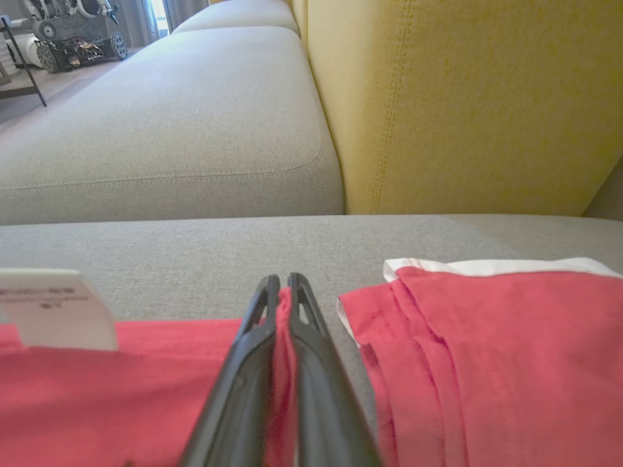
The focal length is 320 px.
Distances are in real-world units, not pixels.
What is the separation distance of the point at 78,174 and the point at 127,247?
0.260 metres

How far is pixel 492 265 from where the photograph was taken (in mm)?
183

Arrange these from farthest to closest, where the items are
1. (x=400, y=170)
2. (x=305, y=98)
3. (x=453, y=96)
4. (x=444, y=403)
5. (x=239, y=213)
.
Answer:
(x=305, y=98) → (x=239, y=213) → (x=400, y=170) → (x=453, y=96) → (x=444, y=403)

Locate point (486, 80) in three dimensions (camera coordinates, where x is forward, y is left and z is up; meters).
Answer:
(0.323, -0.163, 0.143)

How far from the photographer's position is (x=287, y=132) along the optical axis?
1.603 ft

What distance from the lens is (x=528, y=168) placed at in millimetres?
385

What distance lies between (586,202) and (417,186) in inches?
8.77

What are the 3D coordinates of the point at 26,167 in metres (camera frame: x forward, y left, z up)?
(0.417, 0.404, 0.097)

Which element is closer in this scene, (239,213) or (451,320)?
(451,320)

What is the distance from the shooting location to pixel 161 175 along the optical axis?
0.418 metres

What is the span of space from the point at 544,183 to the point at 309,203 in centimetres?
28.1

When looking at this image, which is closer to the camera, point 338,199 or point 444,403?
point 444,403

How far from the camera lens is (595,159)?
15.22 inches

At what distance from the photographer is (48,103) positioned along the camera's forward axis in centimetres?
181.2

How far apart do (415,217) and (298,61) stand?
69.5 centimetres

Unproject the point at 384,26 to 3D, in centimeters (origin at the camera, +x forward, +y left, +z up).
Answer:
(32.2, -6.8, 19.5)

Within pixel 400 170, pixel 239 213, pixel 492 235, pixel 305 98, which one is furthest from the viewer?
pixel 305 98

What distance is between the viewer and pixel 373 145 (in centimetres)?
39.5

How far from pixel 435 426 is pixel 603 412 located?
5.8cm

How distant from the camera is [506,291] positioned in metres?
0.159

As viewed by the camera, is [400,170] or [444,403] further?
[400,170]

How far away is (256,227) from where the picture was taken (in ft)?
0.913

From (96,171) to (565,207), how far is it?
0.614 metres
